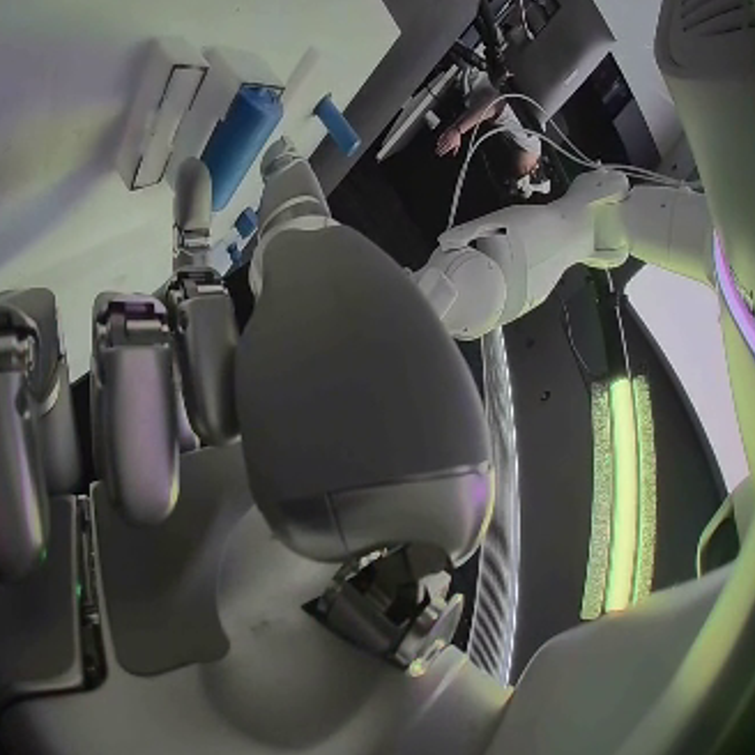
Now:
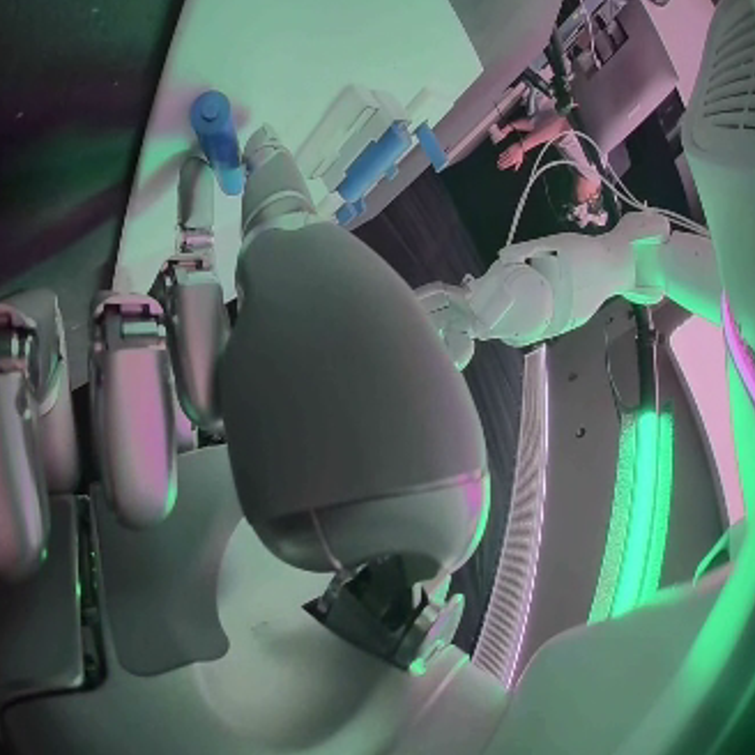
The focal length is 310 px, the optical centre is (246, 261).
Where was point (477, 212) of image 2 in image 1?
[420, 201]
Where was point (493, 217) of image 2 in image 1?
[436, 203]
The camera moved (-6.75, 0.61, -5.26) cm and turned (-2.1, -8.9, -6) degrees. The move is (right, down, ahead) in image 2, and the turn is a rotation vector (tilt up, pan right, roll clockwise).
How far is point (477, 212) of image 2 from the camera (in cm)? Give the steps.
Match in image 1: (420, 201)
Lens distortion: too large to triangulate
Depth ≈ 231.6 cm
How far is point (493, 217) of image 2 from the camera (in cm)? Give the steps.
Match in image 1: (436, 203)
Lens distortion: too large to triangulate
Depth ≈ 223.1 cm
